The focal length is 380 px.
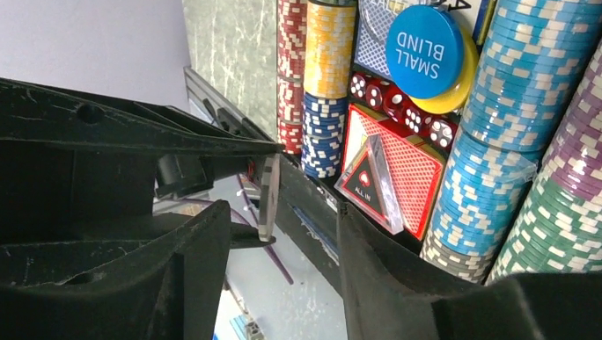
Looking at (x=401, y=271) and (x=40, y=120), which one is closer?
(x=401, y=271)

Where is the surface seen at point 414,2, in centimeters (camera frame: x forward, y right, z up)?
(20.5, 6.2, 9.2)

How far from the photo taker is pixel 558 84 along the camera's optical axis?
153 mm

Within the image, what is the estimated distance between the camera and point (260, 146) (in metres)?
0.17

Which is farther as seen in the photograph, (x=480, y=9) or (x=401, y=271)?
(x=480, y=9)

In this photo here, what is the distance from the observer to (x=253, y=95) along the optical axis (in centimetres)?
51.7

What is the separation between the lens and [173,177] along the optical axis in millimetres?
495

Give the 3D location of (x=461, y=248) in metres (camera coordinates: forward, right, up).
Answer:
(0.211, 0.088, -0.043)

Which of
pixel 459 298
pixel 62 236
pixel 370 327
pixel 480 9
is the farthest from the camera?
pixel 480 9

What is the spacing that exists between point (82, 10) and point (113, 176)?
58.2cm

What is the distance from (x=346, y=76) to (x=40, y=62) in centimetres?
59.6

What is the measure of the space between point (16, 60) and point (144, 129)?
24.81 inches

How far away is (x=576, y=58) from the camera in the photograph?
5.77 inches

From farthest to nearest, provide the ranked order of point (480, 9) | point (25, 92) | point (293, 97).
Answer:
point (293, 97) > point (480, 9) > point (25, 92)

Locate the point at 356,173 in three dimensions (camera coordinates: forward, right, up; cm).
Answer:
(28.9, 4.2, -0.2)

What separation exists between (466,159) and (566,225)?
0.166 feet

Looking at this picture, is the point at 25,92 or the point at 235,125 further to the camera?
the point at 235,125

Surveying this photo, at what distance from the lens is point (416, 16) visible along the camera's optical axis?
0.649ft

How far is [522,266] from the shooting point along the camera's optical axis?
0.587 feet

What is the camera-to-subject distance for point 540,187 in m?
0.16

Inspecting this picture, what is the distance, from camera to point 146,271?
0.250ft

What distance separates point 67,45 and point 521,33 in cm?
70.7

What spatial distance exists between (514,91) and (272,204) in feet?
0.37
